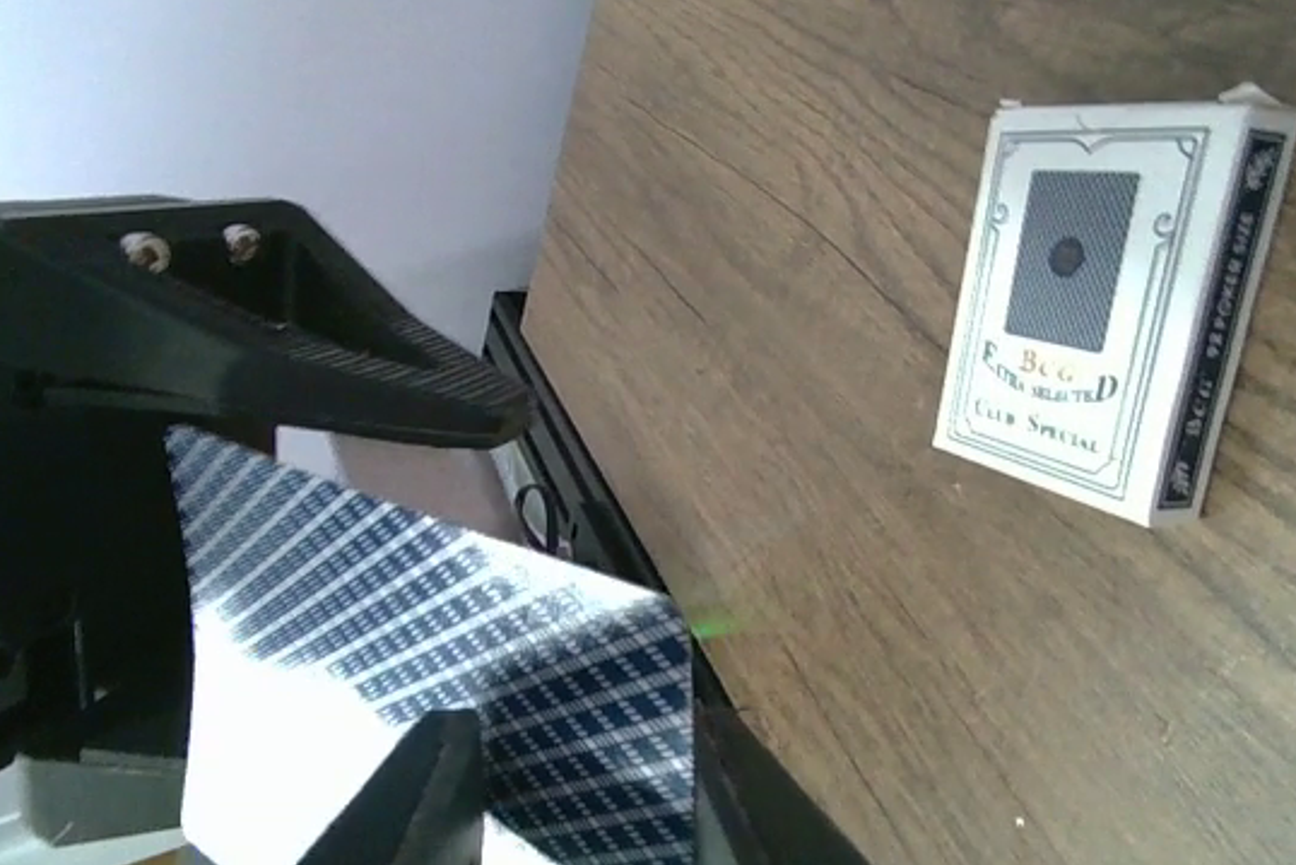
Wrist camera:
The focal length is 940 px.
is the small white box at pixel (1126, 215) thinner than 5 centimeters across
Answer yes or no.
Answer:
No.
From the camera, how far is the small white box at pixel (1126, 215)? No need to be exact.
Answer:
Roughly 21 centimeters.
